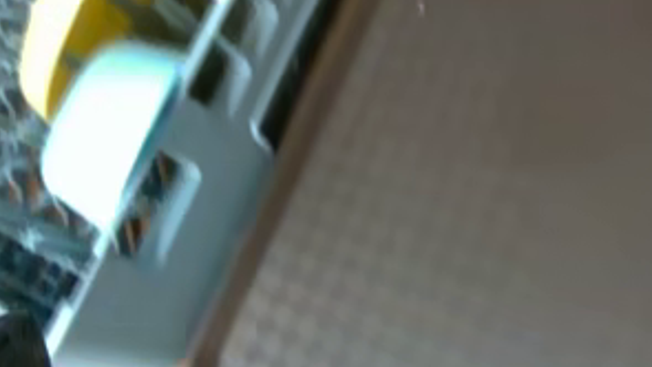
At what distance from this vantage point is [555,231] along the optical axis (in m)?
0.388

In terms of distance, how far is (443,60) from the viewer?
17.66 inches

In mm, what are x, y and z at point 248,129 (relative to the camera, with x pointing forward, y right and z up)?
(455, -47, 35)

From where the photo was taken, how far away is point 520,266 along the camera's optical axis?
15.41 inches

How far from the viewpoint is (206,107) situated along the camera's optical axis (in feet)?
1.393

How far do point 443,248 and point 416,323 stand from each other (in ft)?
0.146

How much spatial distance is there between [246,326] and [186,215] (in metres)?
0.079

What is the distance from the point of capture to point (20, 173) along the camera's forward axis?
1.848 ft

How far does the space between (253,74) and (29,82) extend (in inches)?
4.91

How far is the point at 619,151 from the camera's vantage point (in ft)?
1.263

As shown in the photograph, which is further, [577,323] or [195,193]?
[195,193]

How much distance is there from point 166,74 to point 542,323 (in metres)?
0.245

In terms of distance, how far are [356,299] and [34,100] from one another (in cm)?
21.6

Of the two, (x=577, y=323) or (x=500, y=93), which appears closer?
(x=577, y=323)

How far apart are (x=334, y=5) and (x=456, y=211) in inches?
6.62

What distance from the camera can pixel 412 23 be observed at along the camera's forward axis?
46.7 centimetres

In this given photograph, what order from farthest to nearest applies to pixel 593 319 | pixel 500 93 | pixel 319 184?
pixel 319 184, pixel 500 93, pixel 593 319

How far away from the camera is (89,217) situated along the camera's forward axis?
417 mm

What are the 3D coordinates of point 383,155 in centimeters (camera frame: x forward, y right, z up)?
(44.7, 3.7, 1.8)

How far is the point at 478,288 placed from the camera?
1.305 feet

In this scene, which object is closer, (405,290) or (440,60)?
(405,290)

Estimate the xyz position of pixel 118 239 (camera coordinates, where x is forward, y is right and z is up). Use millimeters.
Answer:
(404, -111, -29)

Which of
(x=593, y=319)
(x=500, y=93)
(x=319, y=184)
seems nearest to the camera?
(x=593, y=319)
